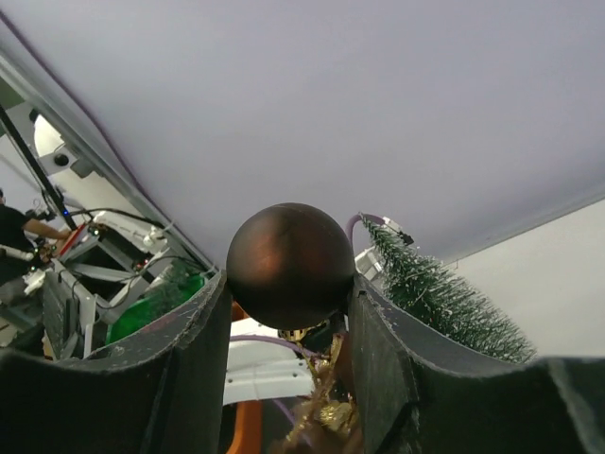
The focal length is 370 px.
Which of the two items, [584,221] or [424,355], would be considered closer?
[424,355]

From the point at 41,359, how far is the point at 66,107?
752 mm

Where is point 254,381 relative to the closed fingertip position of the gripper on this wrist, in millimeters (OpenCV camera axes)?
(-68, 209, 410)

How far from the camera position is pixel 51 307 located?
27.92 inches

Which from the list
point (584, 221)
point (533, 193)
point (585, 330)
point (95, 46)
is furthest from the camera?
point (533, 193)

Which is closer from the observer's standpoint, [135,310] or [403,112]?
[403,112]

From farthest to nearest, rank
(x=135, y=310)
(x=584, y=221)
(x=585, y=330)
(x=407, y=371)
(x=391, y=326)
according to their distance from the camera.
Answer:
1. (x=135, y=310)
2. (x=584, y=221)
3. (x=585, y=330)
4. (x=391, y=326)
5. (x=407, y=371)

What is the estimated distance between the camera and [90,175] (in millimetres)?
717

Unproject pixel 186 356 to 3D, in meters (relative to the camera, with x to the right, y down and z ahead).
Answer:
(-0.024, 0.026, 0.078)

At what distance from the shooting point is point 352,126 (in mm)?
678

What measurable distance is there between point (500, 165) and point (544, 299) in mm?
269

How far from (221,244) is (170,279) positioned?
13.5cm

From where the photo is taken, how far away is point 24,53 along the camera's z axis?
0.596 metres

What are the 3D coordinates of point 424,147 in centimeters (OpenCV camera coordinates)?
(23.3, -15.8, 70.3)

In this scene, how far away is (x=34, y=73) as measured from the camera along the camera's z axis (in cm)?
60.8

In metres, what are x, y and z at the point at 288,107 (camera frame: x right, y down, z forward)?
(-0.024, -0.218, 0.657)

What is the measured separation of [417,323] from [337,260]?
0.122 ft

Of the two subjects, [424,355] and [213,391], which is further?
[213,391]

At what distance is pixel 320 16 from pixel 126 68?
0.334m

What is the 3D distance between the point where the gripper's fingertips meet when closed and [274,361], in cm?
43.5

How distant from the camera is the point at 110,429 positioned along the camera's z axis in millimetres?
53

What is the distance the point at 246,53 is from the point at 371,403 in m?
0.619

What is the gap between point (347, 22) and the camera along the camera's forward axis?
1.903 ft

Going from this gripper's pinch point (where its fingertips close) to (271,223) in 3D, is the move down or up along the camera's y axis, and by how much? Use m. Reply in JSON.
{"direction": "up", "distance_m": 0.022}

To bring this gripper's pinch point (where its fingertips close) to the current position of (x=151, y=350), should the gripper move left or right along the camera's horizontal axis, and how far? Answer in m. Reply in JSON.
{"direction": "left", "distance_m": 0.027}

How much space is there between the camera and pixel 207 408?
96 mm

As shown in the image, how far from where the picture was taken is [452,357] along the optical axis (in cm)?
7.1
